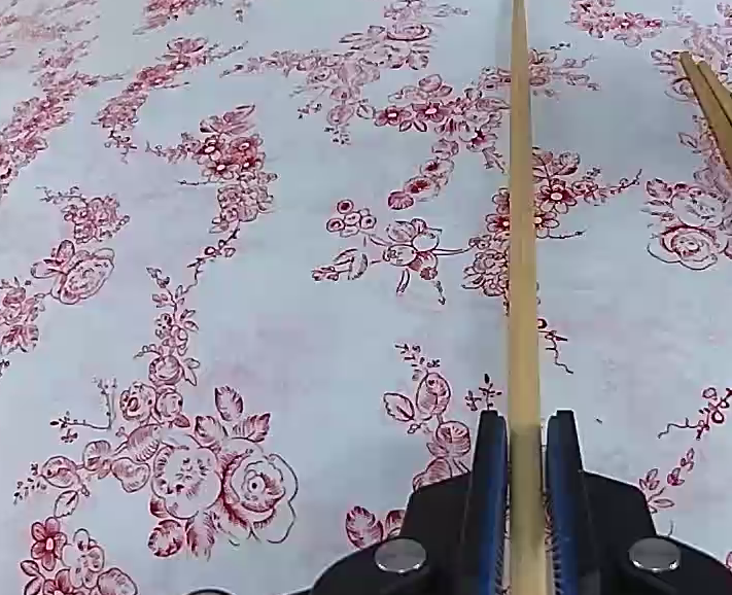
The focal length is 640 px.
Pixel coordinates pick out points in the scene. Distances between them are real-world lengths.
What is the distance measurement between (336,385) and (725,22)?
0.757 feet

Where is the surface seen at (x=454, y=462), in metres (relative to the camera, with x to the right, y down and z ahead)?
(0.018, 0.035, 0.130)

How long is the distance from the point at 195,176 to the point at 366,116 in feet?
0.191

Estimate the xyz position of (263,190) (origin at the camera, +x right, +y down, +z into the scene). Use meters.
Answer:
(-0.031, -0.031, 0.186)

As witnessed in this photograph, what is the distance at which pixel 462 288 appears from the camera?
0.515ft

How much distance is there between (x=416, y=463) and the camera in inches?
5.14

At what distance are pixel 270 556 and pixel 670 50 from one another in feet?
0.733

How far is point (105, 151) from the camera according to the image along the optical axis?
0.207 metres

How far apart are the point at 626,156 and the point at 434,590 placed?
15.2 cm

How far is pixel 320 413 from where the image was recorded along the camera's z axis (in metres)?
0.140

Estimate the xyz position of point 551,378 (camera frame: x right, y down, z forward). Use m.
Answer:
(0.041, 0.019, 0.139)

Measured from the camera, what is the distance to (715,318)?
0.143 meters

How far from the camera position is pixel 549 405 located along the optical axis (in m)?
0.135

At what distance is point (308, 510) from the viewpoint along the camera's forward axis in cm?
12.7

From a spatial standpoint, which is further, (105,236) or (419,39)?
(419,39)

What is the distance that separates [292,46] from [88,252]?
0.111 metres

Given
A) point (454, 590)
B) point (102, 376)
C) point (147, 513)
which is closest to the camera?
point (454, 590)

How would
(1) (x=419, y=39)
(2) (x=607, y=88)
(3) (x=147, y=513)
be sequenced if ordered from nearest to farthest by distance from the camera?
(3) (x=147, y=513), (2) (x=607, y=88), (1) (x=419, y=39)

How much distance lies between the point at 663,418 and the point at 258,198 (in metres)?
0.125

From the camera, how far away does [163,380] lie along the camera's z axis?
0.149 meters

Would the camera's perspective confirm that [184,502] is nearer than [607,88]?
Yes

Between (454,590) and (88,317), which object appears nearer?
(454,590)

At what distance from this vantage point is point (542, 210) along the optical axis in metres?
0.170
